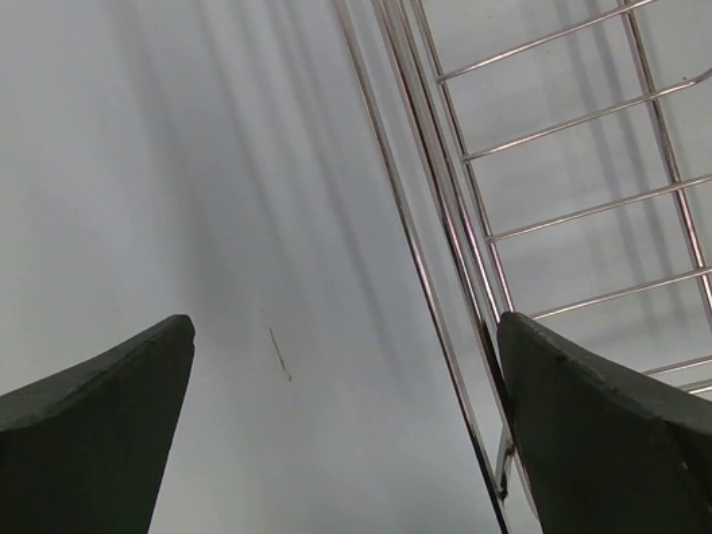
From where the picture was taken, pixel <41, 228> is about 0.25 metres away.
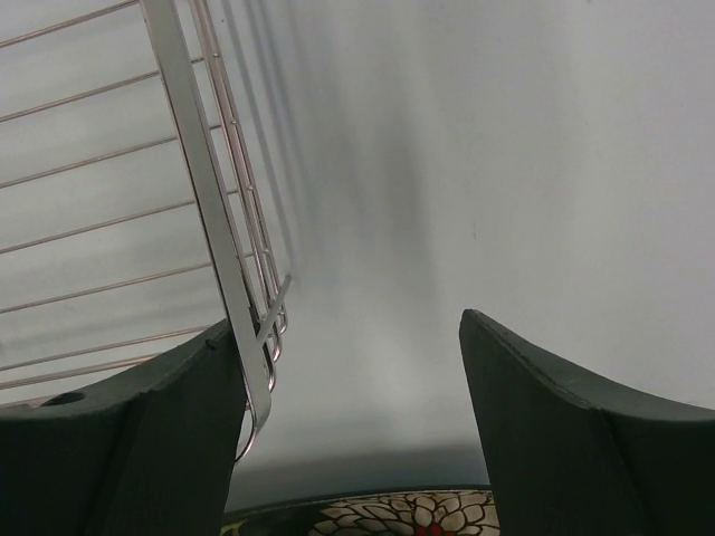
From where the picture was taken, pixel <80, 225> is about 0.24 metres away.
